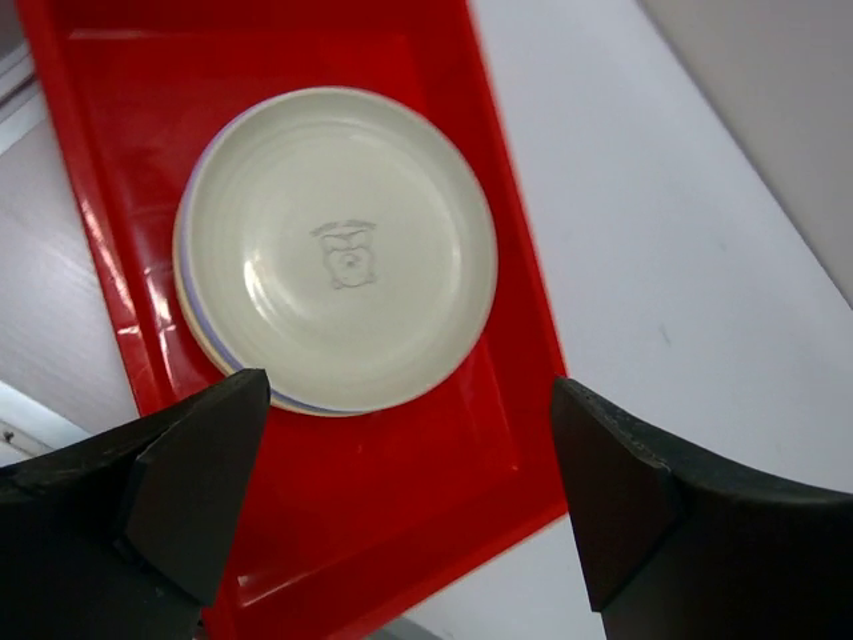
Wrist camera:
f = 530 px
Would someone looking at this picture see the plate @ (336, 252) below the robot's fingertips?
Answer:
no
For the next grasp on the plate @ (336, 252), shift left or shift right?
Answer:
left
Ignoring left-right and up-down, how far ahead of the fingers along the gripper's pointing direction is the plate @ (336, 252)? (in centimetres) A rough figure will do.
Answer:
16 cm
